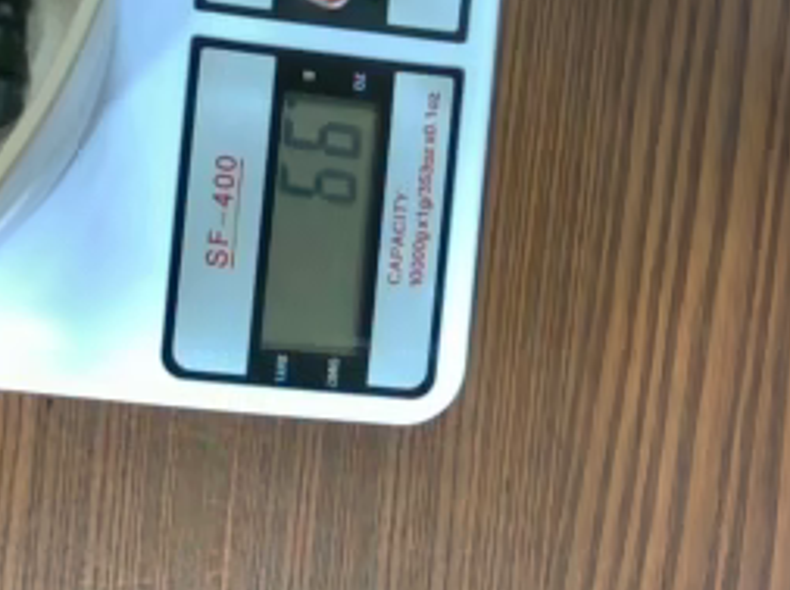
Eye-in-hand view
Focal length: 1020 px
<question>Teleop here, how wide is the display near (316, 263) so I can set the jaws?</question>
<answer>I'd say 0.8 inches.</answer>
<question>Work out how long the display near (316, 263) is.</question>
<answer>2.0 inches.</answer>
